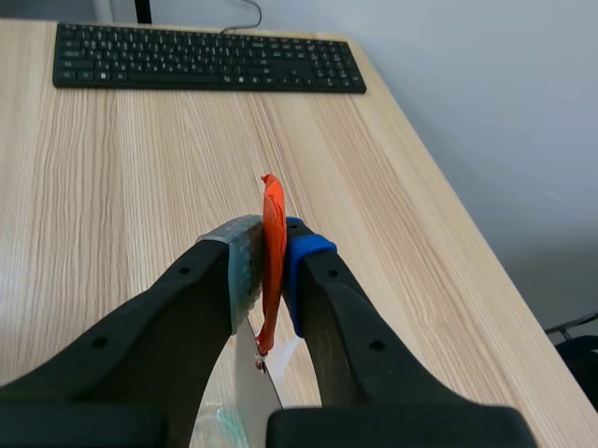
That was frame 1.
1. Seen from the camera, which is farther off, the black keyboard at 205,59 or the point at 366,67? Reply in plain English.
The farther one is the point at 366,67.
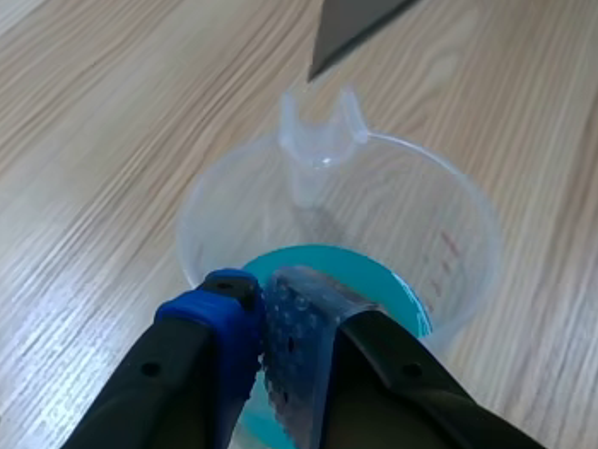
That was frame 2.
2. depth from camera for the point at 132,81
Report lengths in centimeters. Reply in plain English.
Close to 37.5 centimeters.
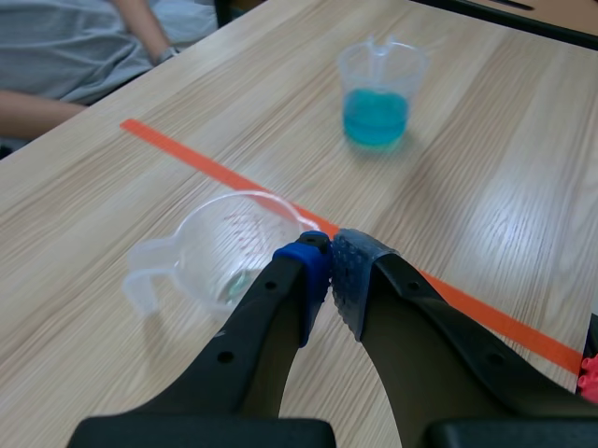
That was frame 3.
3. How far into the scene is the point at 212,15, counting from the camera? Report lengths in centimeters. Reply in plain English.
Approximately 205.0 centimeters.
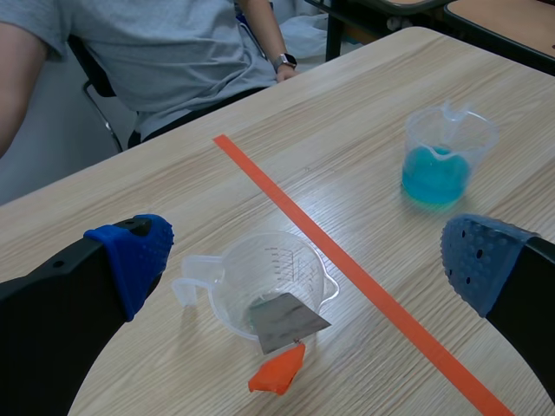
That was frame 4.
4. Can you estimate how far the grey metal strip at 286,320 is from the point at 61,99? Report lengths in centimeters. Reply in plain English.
The distance is about 86.3 centimeters.
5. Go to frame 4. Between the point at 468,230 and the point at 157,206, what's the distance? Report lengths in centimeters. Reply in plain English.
About 40.2 centimeters, straight-line.
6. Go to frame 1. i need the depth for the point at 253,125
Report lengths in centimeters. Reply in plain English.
It's 46.7 centimeters away.
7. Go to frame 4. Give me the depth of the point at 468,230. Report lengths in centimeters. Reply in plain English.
Around 9.6 centimeters.
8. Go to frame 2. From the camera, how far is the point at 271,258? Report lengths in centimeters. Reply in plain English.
About 25.7 centimeters from the camera.
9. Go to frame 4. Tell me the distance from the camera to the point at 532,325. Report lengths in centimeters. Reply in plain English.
Its depth is about 8.1 centimeters.
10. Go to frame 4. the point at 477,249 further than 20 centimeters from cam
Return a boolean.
false
